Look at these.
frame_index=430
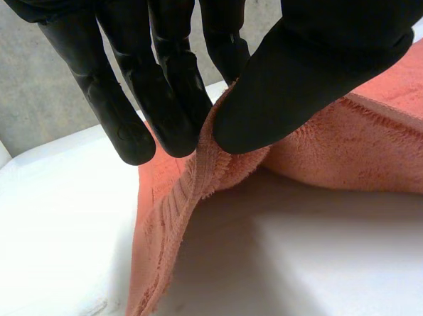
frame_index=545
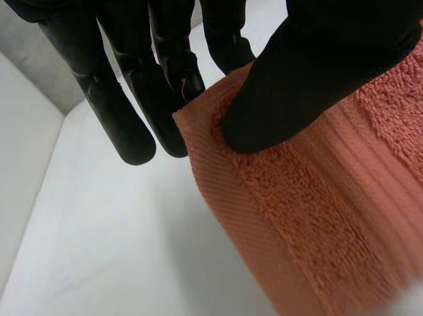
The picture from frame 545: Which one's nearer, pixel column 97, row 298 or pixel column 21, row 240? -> Pixel column 97, row 298.
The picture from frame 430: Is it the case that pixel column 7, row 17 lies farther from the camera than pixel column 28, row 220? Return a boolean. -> True
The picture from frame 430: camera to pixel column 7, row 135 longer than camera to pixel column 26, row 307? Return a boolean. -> True
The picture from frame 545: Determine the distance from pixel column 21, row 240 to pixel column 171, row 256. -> 0.25 m.
